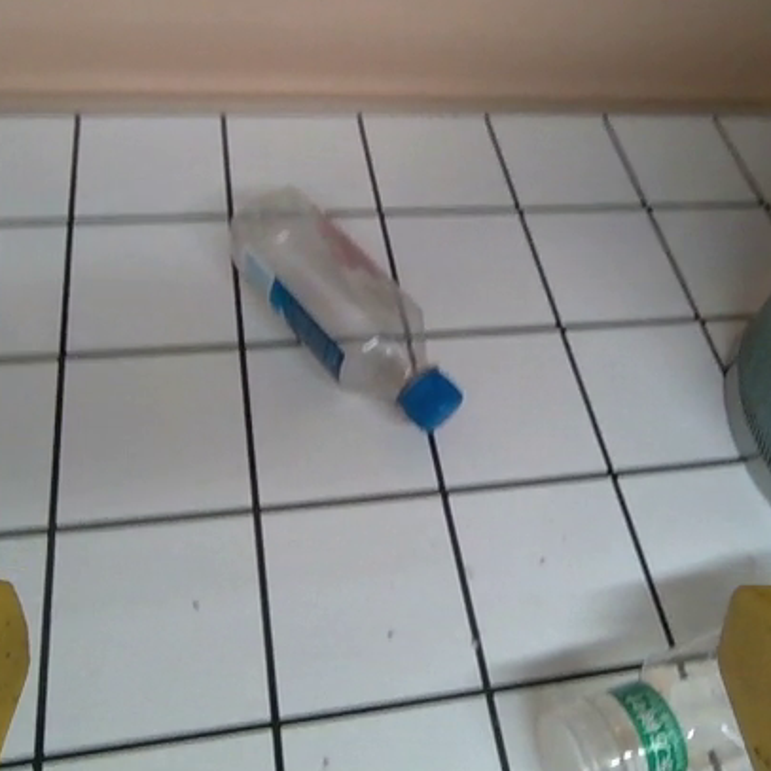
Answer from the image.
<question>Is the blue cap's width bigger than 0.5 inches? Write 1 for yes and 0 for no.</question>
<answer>1</answer>
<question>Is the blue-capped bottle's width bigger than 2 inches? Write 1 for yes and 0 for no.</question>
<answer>1</answer>
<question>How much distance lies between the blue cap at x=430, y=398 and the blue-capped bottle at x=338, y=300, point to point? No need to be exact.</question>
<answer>approx. 3 inches</answer>
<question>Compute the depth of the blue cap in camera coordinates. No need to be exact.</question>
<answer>approx. 15 inches</answer>
